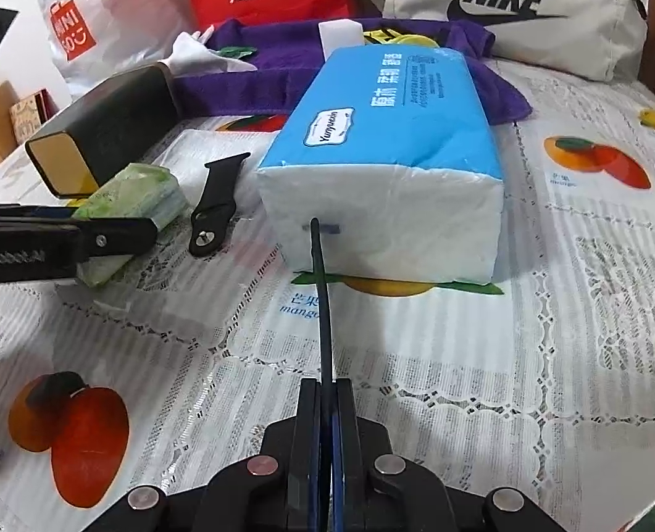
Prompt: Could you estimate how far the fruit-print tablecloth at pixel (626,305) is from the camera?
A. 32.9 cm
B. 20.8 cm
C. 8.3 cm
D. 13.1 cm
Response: D.

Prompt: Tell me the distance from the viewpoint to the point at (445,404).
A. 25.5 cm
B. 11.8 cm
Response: B.

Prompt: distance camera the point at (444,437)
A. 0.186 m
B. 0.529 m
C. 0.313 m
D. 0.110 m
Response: D.

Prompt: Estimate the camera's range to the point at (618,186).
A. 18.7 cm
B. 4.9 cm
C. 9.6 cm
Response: A.

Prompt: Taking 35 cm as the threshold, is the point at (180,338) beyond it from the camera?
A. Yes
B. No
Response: B.

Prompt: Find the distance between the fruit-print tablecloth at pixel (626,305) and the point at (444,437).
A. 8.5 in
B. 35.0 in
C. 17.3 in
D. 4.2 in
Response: D.

